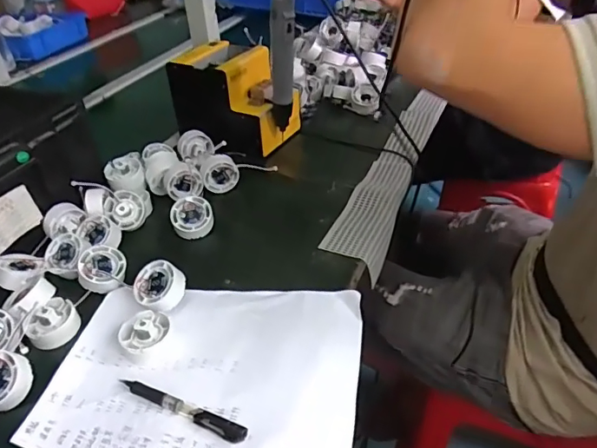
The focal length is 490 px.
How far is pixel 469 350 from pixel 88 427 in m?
0.485

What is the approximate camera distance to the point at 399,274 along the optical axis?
2.558 feet

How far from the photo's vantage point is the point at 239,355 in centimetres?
48.9

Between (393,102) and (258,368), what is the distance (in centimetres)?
66.4

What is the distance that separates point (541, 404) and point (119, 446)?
0.523m

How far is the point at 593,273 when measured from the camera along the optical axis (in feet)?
1.837

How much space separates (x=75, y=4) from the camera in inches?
72.87

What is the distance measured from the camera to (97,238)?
2.088 feet

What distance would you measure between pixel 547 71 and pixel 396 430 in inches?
36.34

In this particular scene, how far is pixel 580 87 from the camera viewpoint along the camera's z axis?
0.371m

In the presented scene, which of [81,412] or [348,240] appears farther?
[348,240]

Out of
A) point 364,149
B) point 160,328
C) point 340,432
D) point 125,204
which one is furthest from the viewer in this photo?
point 364,149

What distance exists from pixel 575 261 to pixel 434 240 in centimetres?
37.9

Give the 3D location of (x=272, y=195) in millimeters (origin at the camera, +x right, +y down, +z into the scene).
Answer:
(-41, -44, 759)

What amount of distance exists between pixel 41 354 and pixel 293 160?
0.477 metres

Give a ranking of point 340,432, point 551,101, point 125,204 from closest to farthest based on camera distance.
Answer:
point 551,101, point 340,432, point 125,204

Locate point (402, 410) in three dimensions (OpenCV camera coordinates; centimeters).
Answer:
(22.7, 41.0, 109.9)

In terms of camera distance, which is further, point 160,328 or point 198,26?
point 198,26

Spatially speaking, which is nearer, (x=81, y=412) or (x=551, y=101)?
(x=551, y=101)

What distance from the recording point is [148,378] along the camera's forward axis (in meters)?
0.470

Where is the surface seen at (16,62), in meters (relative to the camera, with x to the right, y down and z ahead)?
(-0.829, -0.472, 1.401)

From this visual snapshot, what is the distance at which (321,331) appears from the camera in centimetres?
49.9

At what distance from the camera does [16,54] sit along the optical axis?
140.9cm
